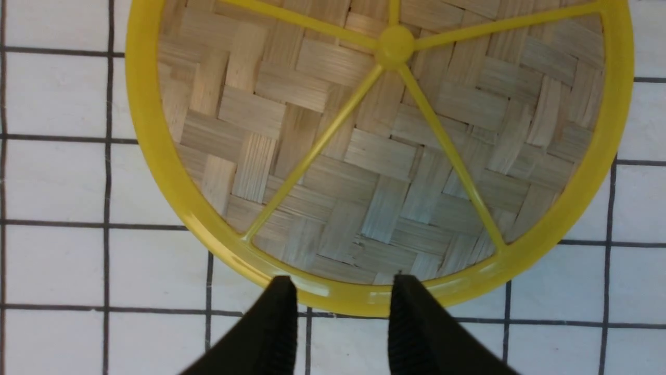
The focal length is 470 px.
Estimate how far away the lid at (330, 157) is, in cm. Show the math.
Real size ~ 20.4 cm
Edges: (146, 157), (612, 157)
Size in the image = 612 - 146 = 466 px
Depth = focal length * real size / size in the image = 470 * 20.4 / 466 = 20.6 cm
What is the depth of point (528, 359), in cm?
23.1
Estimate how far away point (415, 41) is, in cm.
18.5
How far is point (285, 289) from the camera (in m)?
0.104
